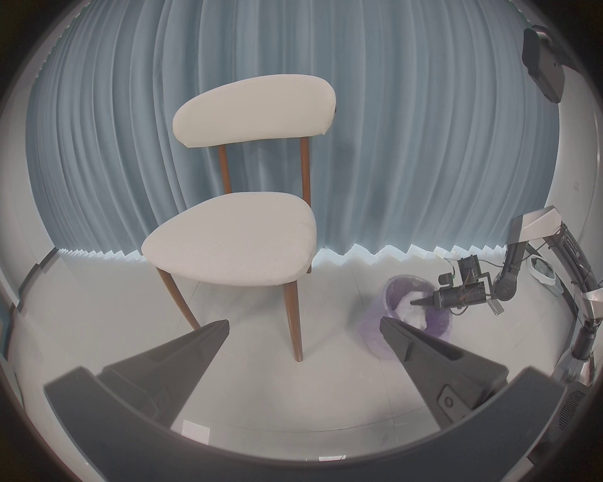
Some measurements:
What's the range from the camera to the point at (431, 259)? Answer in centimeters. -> 84.1 cm.
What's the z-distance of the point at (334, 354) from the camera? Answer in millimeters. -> 488 mm.
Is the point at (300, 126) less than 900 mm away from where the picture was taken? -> Yep.
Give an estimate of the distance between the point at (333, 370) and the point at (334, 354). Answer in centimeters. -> 5.4 cm.
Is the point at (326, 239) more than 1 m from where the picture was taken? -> Nope.
